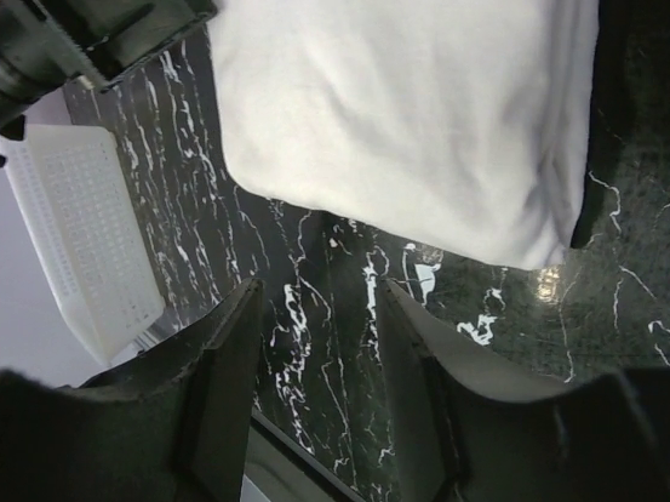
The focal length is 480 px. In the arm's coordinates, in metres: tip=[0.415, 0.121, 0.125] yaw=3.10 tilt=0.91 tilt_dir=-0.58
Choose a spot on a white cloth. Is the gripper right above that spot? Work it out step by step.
White cloth: at (404, 72)
Spot straight below the gripper: (464, 213)
Offset right in the image ~ -0.036 m
Offset up in the image ~ 0.053 m
Image right, in the arm's axes = (cos(yaw), sin(yaw)) = (cos(3.10), sin(3.10)) = (-0.999, 0.042)
Image up, in the arm's axes = (-sin(yaw), cos(yaw)) = (-0.042, -0.999)
Move = offset right * image right + offset up * image up = -0.036 * (-0.999, 0.042) + 0.053 * (-0.042, -0.999) = (0.034, -0.054) m
Target = tip + move = (0.415, 0.121) + (0.034, -0.054) = (0.449, 0.067) m
Length of the move = sqrt(0.034**2 + (-0.054)**2) = 0.064 m
Lined up (within 0.02 m)? 0.064 >= 0.02, so no
